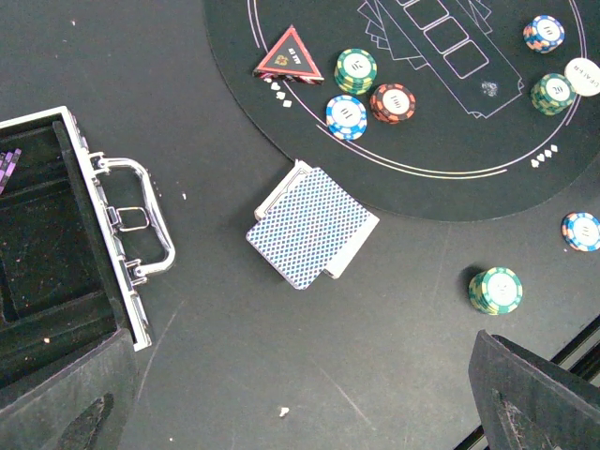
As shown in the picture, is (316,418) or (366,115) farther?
(366,115)

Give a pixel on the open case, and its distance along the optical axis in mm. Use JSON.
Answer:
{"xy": [56, 281], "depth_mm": 289}

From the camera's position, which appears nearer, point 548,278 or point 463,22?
point 548,278

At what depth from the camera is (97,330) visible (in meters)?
0.285

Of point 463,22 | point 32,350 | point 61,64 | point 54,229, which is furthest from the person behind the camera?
point 463,22

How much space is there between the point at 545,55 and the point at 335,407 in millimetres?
445

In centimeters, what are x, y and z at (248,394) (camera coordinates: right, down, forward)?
(-4.2, 13.5, 29.7)

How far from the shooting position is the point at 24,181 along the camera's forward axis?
0.293m

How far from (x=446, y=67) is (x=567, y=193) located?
186mm

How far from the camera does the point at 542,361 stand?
0.075 metres

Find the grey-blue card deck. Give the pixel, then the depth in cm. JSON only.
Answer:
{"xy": [311, 225], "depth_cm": 29.8}

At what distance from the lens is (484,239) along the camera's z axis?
1.174 ft

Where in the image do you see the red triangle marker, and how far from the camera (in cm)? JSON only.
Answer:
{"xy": [289, 56], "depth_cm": 36.0}

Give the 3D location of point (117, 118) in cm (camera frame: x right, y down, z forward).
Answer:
(-16.8, -10.0, 33.4)

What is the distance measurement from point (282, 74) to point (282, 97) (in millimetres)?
23

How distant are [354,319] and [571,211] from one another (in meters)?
0.260

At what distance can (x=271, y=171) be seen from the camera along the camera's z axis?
1.127 ft

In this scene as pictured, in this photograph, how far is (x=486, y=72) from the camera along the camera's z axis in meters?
0.402

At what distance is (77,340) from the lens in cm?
28.3

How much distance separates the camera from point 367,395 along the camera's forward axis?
0.311 m
